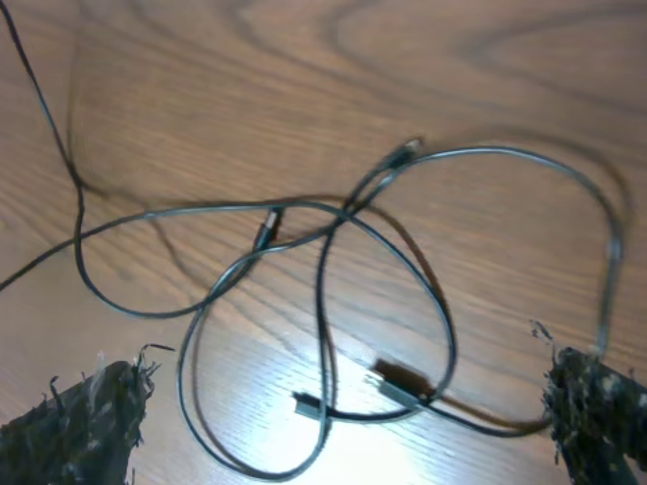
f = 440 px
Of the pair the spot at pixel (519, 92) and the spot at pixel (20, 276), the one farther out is the spot at pixel (20, 276).
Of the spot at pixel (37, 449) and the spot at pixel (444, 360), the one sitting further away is the spot at pixel (444, 360).
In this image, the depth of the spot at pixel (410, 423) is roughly 30.3 centimeters.
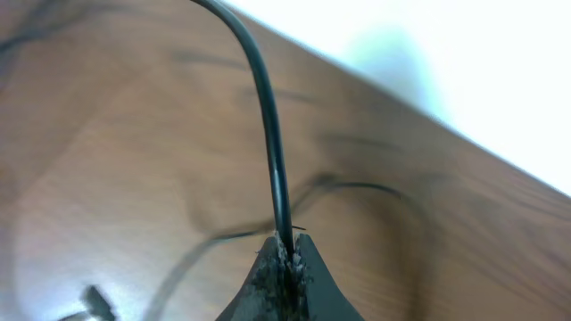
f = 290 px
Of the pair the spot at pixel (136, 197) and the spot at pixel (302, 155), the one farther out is the spot at pixel (302, 155).
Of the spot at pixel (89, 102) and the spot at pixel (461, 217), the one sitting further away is the spot at pixel (461, 217).
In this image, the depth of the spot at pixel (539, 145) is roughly 34.5 centimeters.
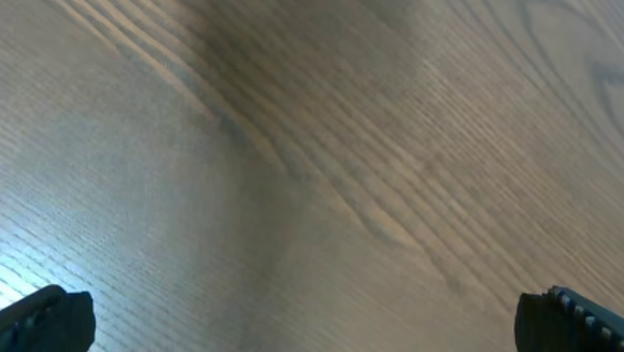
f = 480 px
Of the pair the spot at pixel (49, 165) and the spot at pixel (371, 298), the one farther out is the spot at pixel (371, 298).
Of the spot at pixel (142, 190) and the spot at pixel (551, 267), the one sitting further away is the spot at pixel (551, 267).
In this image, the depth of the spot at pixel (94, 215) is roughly 30.1 centimeters.
